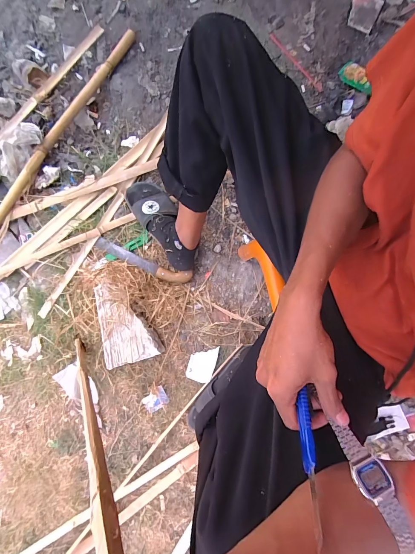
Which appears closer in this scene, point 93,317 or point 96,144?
point 93,317

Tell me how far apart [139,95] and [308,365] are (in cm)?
90.1

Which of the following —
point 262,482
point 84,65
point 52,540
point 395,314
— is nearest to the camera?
point 262,482

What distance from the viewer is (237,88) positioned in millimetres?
411

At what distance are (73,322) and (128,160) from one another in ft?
1.524

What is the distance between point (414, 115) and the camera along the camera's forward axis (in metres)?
0.226

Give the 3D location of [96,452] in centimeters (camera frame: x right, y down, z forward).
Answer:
(-10.6, 16.7, 27.2)

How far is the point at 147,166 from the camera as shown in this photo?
777mm

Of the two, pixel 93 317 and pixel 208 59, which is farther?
pixel 93 317

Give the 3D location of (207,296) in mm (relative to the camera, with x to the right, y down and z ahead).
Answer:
(-1, 53, 764)

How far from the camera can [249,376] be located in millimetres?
397

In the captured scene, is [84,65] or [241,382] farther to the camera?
[84,65]

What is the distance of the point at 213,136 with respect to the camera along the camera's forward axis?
486 mm

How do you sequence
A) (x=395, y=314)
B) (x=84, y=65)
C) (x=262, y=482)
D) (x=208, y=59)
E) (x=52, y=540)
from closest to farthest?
(x=262, y=482) → (x=395, y=314) → (x=208, y=59) → (x=52, y=540) → (x=84, y=65)

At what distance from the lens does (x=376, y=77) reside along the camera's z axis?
30.6 cm

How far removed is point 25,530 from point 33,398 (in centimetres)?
30.4

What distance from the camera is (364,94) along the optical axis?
834mm

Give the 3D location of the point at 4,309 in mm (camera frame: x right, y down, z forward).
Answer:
(-565, 91, 792)

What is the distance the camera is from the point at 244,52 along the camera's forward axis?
40.1cm

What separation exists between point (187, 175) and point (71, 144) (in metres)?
0.539

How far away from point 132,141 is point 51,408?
0.769m

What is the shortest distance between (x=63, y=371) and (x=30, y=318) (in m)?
0.175

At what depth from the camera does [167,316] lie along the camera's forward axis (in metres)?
0.738
